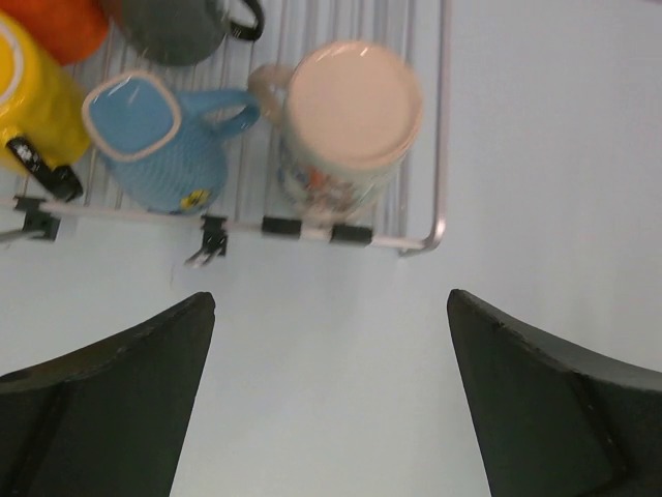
> If a gripper meant to grasp the rightmost of the handle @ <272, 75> or the yellow cup @ <44, 137> in the image slipped onto the other one, which did it end up grasping?
the yellow cup
> Which way should the yellow cup @ <44, 137> slide to get farther from the centre of the photo, right or left?
left
> In the camera's view, which way, right or left, should the handle be pushed to move it away from the gripper?
left
> Measuring how far the light blue mug @ <152, 135> is from the cream mug @ <350, 114>, with the tape's end hooked on the light blue mug @ <152, 135>, which way does the tape run across the photo: right or left?
right
> If you nudge a selection box from the orange cup @ <69, 28> to the cream mug @ <350, 114> on this image using arrow keys, do you press left or right?
right
